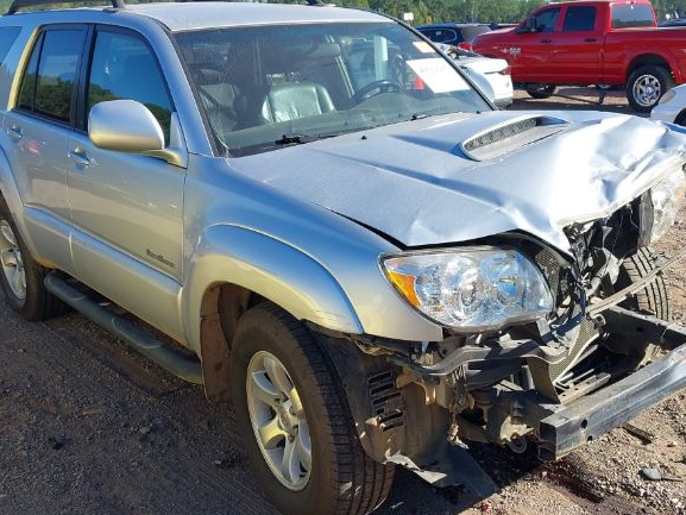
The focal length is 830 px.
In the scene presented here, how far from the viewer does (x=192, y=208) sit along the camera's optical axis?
3.45 m

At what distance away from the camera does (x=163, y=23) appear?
3.94 metres

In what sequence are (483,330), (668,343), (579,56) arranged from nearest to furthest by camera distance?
(483,330)
(668,343)
(579,56)

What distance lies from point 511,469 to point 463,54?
11.0 meters

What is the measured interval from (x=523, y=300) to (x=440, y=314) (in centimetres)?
32

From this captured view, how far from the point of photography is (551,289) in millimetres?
2884

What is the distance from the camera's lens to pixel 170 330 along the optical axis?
3.87 meters

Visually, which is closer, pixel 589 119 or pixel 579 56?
pixel 589 119

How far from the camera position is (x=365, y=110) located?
158 inches

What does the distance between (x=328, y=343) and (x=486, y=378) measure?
578 mm

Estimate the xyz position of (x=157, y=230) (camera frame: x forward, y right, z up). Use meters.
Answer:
(3.74, -0.83, 0.12)

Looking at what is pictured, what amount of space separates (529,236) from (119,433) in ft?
8.18

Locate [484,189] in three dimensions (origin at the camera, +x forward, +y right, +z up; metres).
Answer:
(2.88, 0.50, 0.24)

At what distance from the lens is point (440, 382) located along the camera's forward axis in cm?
269

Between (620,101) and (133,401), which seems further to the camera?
(620,101)

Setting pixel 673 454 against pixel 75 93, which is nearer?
pixel 673 454

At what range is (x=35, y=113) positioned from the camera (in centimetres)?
500

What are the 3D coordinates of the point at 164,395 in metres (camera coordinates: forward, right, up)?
(4.57, -0.98, -0.76)

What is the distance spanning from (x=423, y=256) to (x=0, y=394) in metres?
3.16

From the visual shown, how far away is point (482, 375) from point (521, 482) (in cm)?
102

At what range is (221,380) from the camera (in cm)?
366

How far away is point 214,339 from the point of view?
3.58 m

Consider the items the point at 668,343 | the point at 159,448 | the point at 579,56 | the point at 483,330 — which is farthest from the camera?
the point at 579,56
